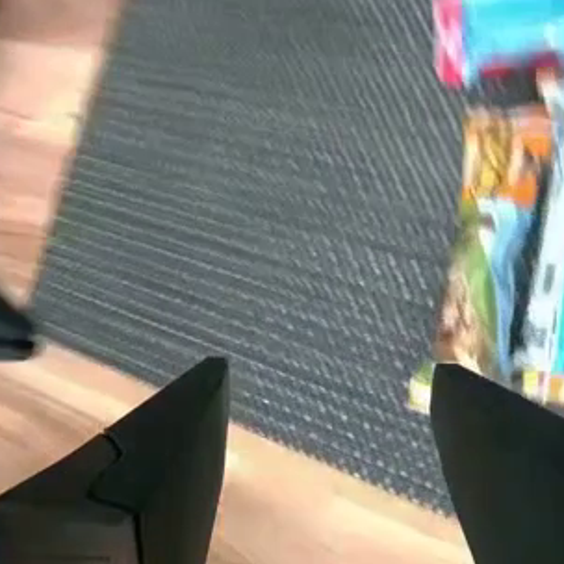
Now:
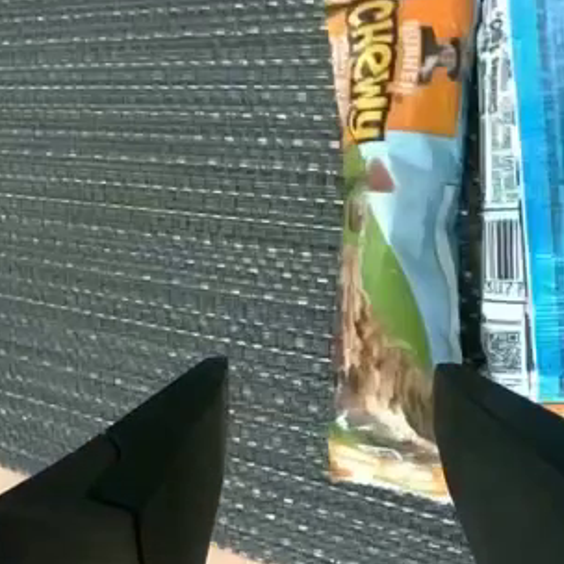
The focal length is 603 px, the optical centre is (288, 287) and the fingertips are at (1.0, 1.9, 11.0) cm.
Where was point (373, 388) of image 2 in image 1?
[460, 342]
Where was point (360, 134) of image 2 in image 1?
[478, 193]
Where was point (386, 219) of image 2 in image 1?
[488, 246]
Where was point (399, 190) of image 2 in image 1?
[498, 231]
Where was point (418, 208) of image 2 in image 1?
[503, 244]
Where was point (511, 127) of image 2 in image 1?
[563, 214]
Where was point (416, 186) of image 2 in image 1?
[505, 231]
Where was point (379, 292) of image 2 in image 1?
[476, 284]
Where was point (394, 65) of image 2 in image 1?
[506, 166]
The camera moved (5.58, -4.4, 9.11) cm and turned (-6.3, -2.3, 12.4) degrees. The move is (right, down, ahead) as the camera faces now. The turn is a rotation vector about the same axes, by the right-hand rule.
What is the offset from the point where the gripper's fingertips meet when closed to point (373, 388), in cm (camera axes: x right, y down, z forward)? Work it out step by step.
In image 1: (460, 342)
Lens distortion: small
Corrected for the turn = (460, 342) rotated by (6.3, 2.3, -12.4) degrees = (487, 235)
Shift in y = 235 - 388 = -153 px
Pixels from centre = 235 - 287 = -52 px
Depth = (focal length × move down - pixels from centre × move ahead) / shift = (603 × (-4.4) - (-52) × 9.11) / (-153) = (-2653.2 - (-473.72)) / (-153) = -2179.48 / (-153) = 14.2 cm
Right of the camera = (x - centre x) × depth / focal length = (373 - 288) × 14.2 / 603 = 2.0 cm
Down from the camera = (y - centre y) × depth / focal length = (388 - 287) × 14.2 / 603 = 2.4 cm
Offset = (right, down, depth) - fingertips = (2.0, 2.4, 14.2) - (1.0, 1.9, 11.0) = (1.0, 0.5, 3.2) cm
Between the fingers? no
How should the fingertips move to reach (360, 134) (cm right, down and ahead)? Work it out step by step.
In image 1: (478, 193)
Lens distortion: small
Corrected for the turn = (478, 193) rotated by (6.3, 2.3, -12.4) degrees = (477, 79)
Shift in x = 477 - 360 = 117 px
Pixels from centre = 477 - 288 = 189 px
Depth = (focal length × move right - pixels from centre × move ahead) / shift = (603 × 5.58 - 189 × 9.11) / 117 = (3364.74 - 1721.79) / 117 = 1642.95 / 117 = 14.0 cm
Right of the camera = (x - centre x) × depth / focal length = (360 - 288) × 14.0 / 603 = 1.7 cm
Down from the camera = (y - centre y) × depth / focal length = (134 - 287) × 14.0 / 603 = -3.6 cm
Offset = (right, down, depth) - fingertips = (1.7, -3.6, 14.0) - (1.0, 1.9, 11.0) = (0.7, -5.5, 3.0) cm
Between the fingers? no
